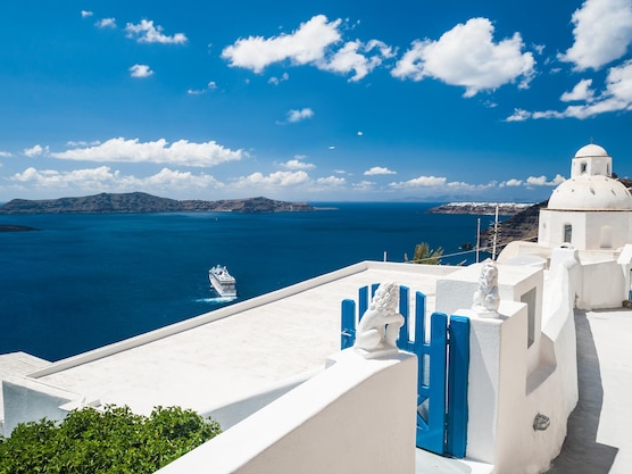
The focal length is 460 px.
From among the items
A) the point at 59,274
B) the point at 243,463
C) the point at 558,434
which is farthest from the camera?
the point at 59,274

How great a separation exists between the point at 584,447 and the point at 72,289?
64161 mm

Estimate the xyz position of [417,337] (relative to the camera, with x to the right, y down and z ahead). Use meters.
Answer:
(1.25, 1.24, 5.70)

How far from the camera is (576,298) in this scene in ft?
64.8

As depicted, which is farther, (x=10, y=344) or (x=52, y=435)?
(x=10, y=344)

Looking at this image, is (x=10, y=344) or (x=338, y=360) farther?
(x=10, y=344)

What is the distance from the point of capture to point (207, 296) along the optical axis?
5748 cm

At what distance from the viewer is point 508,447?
5830 mm

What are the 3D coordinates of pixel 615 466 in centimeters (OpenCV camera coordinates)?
(518, 398, 809)

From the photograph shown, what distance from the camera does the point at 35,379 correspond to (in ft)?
31.1

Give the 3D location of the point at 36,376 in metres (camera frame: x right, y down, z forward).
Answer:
(-5.94, 2.98, 9.61)

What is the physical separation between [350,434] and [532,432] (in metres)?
4.67

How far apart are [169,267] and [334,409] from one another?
7697 centimetres

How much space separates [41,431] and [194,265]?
75.2 metres

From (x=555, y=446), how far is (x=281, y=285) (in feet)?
183

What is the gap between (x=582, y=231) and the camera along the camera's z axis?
29129 mm

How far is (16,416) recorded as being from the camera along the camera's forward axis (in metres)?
9.19

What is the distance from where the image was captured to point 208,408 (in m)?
7.20

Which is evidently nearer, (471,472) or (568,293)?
(471,472)

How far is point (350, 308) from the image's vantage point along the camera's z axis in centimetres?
722

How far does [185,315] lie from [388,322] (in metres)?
48.0

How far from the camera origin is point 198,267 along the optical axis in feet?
250

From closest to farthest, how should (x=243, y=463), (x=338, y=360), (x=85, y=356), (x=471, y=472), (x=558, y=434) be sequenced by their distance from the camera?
1. (x=243, y=463)
2. (x=338, y=360)
3. (x=471, y=472)
4. (x=558, y=434)
5. (x=85, y=356)
